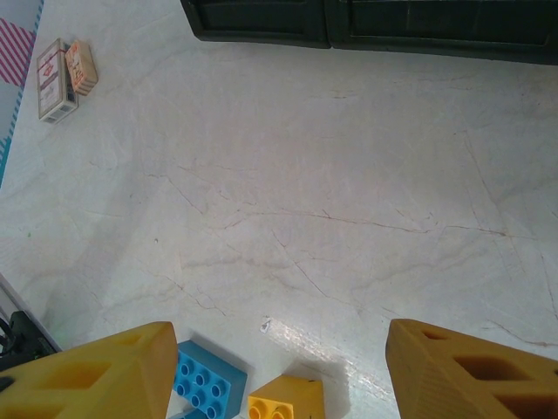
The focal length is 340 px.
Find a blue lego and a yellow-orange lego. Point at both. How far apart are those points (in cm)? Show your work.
Blue lego: at (207, 381), depth: about 24.5 cm
Yellow-orange lego: at (289, 397), depth: about 19.7 cm
Gap across the image: about 5.9 cm
Depth gap = 24.5 - 19.7 = 4.8 cm
Total distance = sqrt(gap across the image^2 + depth gap^2) = sqrt(5.9^2 + 4.8^2) = 7.6 cm
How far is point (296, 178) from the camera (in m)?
0.242
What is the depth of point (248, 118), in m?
0.270
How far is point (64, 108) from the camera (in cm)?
41.3
